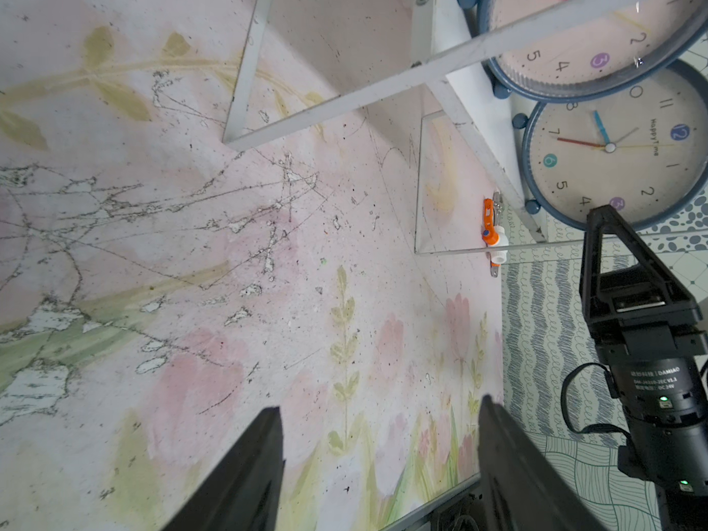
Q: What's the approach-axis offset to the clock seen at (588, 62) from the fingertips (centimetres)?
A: 18
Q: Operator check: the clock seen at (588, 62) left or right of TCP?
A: right
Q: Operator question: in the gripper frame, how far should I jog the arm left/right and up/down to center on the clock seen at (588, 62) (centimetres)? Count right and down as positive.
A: (13, -8)
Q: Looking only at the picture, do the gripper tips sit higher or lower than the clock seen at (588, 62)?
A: lower
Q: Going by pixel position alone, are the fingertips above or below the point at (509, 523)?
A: above
